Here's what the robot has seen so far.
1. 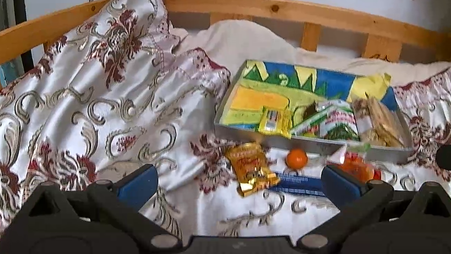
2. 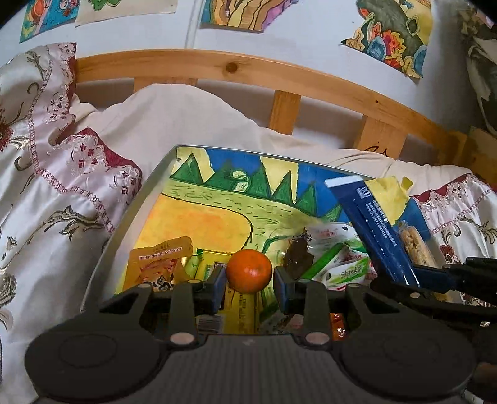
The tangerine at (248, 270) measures 3.1 cm across.
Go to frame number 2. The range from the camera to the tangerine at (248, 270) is 14.6 cm.
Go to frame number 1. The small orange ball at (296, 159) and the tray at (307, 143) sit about 3.3 cm from each other.
